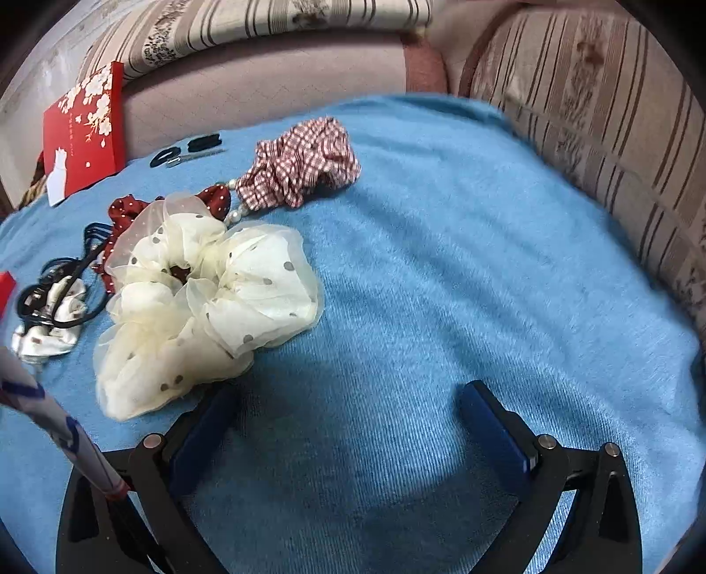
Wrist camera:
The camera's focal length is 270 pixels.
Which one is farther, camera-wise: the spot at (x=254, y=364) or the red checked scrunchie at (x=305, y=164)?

The red checked scrunchie at (x=305, y=164).

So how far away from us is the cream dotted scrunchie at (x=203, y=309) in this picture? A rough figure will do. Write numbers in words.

Ten centimetres.

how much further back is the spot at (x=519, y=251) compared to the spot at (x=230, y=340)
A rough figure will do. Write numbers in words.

Six centimetres.

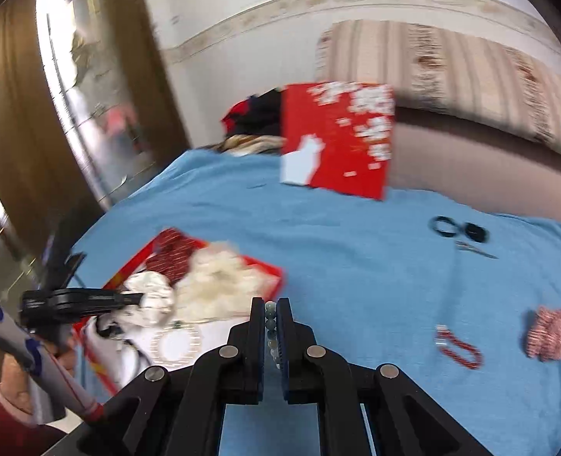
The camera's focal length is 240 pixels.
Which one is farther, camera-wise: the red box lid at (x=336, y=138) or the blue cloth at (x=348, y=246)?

The red box lid.

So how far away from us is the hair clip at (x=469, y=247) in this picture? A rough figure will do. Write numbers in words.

Thirty centimetres.

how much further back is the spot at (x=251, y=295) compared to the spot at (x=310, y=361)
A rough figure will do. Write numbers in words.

Twenty centimetres.

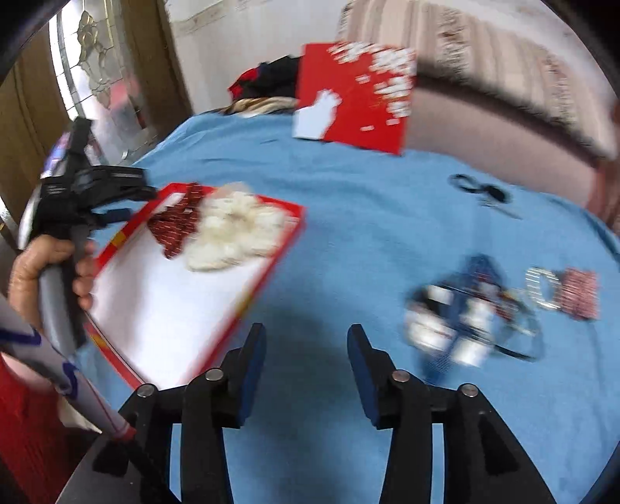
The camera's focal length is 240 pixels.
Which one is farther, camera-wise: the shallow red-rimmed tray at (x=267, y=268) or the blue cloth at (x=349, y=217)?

The blue cloth.

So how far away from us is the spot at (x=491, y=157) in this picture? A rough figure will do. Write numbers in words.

Thirty-six centimetres.

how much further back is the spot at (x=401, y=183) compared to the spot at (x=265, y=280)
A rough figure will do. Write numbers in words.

Nine centimetres.

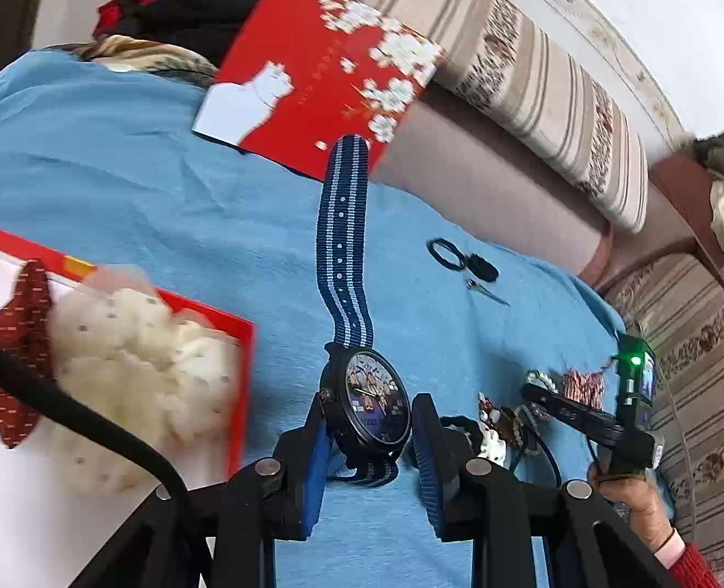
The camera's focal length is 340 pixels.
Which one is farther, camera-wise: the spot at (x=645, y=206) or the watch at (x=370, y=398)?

The spot at (x=645, y=206).

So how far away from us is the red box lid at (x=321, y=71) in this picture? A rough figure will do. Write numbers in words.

Thirty-three centimetres.

